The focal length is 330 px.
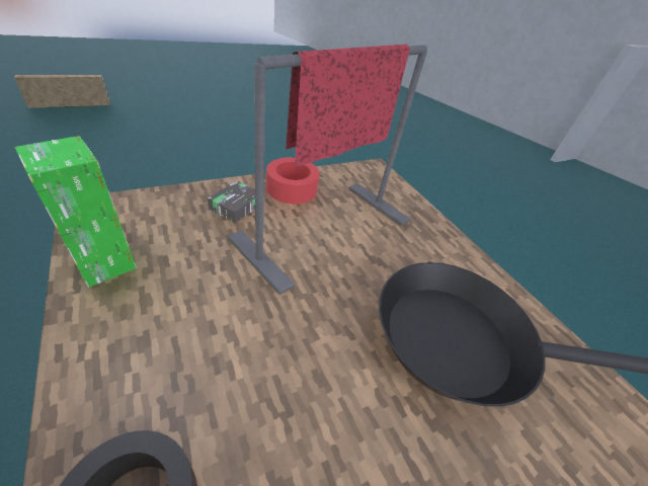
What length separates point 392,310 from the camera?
0.535 meters

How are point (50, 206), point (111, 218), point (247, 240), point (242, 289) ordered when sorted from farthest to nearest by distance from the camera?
point (247, 240), point (242, 289), point (111, 218), point (50, 206)

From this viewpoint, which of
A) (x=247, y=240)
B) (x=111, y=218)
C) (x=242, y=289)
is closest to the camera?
(x=111, y=218)

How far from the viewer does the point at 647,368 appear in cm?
44.4

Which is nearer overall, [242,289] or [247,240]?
[242,289]

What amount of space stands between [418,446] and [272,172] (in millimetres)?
551

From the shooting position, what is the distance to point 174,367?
426mm

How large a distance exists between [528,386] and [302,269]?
0.366 metres

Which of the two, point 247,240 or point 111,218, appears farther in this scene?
point 247,240

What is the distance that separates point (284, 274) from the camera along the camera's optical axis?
1.802ft

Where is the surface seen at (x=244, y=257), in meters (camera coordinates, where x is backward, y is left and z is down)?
(-0.582, 0.140, 0.026)

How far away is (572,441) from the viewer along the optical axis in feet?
1.387

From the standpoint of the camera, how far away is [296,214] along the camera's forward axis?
69.3 cm

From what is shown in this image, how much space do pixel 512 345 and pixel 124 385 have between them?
542 mm

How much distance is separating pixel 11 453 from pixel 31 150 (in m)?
0.989

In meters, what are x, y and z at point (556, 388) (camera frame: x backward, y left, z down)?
(-0.476, -0.334, 0.209)

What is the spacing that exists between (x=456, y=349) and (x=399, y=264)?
0.182 m

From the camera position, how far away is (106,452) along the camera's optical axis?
31.1 centimetres

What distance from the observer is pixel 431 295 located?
57.1cm

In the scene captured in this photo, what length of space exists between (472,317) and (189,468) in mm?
448

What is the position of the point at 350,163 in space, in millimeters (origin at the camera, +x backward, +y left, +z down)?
(-885, -72, -213)

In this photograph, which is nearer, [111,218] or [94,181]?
[94,181]

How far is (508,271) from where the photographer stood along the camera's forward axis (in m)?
1.729
